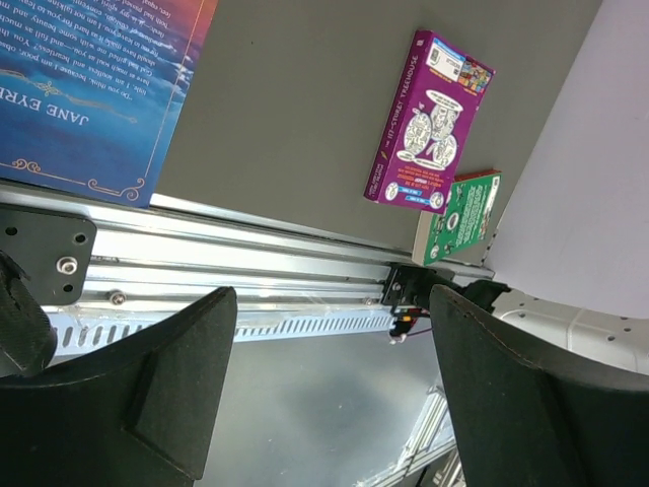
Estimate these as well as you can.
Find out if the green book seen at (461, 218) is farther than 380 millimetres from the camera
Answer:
yes
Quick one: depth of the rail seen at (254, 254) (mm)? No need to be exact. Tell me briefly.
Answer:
412 millimetres from the camera.
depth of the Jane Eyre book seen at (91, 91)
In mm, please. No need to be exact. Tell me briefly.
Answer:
Close to 241 millimetres.
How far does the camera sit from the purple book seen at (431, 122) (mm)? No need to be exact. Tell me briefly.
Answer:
Depth: 484 millimetres.
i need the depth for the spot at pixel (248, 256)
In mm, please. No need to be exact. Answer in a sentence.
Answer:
I'd estimate 409 millimetres.
